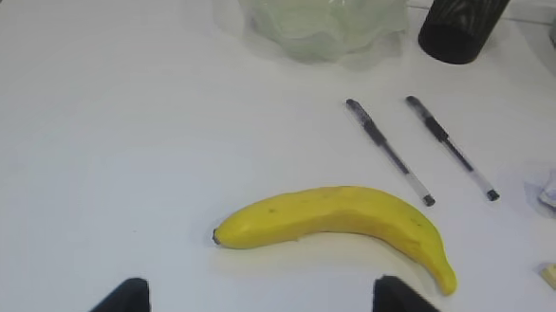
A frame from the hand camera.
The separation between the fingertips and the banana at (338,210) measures 28 centimeters.
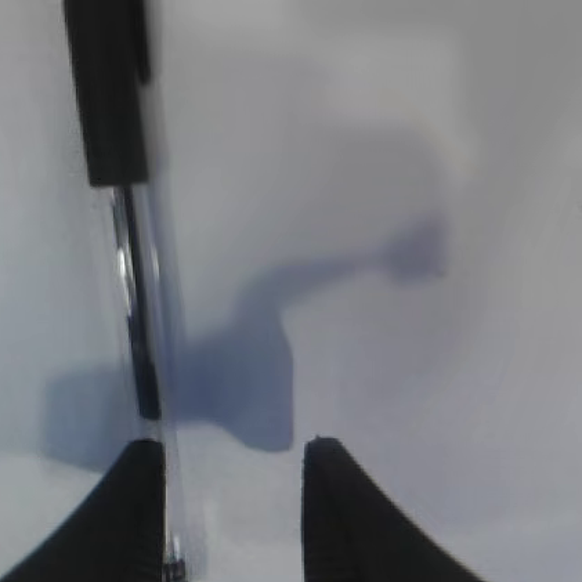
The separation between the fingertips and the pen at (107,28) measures 8 centimeters.
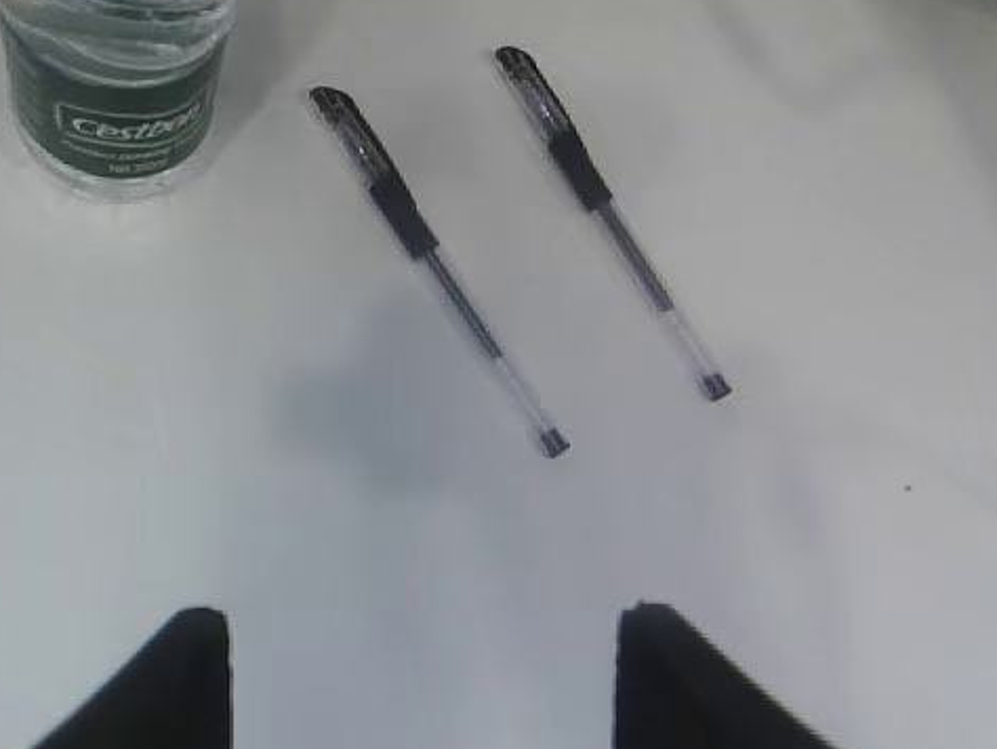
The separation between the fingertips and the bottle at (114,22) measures 19 centimeters.
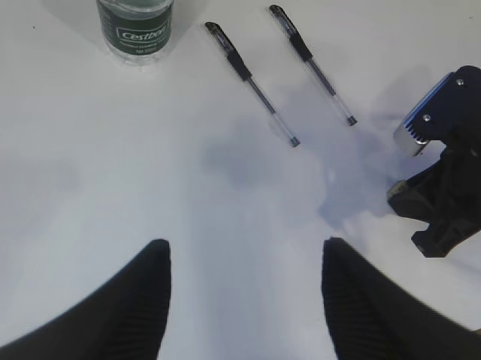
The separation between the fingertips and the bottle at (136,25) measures 23 centimeters.
